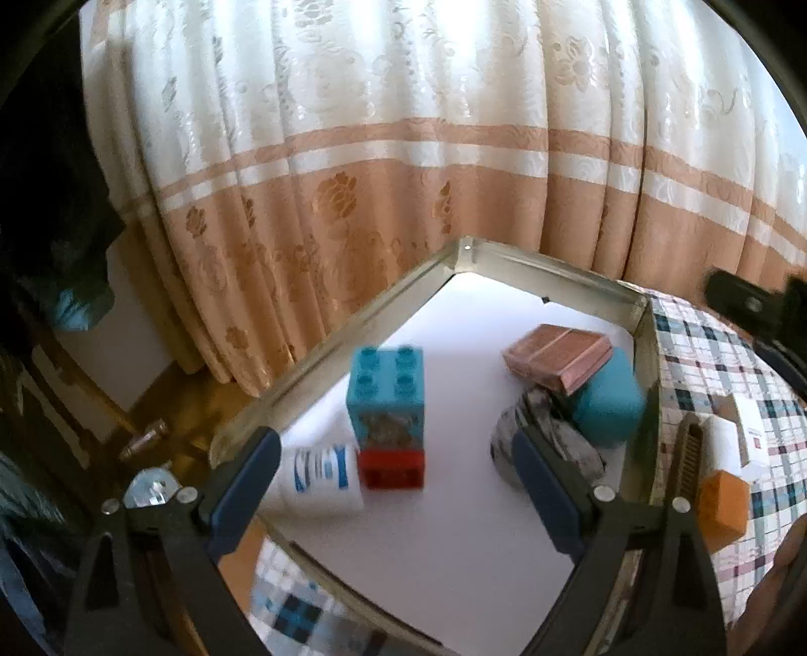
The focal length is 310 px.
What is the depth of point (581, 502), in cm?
6.2
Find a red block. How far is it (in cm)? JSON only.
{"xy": [382, 470], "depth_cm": 13.9}
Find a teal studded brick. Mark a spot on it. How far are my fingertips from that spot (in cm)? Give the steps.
Where the fingertips would meet: pixel (394, 425), depth ≈ 13.1 cm
Teal studded brick: pixel (385, 390), depth ≈ 12.3 cm
Ahead = object depth - fingertip depth = 12.3 - 13.1 = -0.8 cm
Right of the fingertips ≈ -0.4 cm
Down from the fingertips ≈ -1.7 cm
Straight-line distance = √(ahead² + right² + down²) = √((-0.8)² + (-0.4)² + (-1.7)²) = 1.9 cm
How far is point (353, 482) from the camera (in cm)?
12.8
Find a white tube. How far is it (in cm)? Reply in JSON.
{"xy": [315, 481], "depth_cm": 12.7}
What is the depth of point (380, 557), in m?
0.13
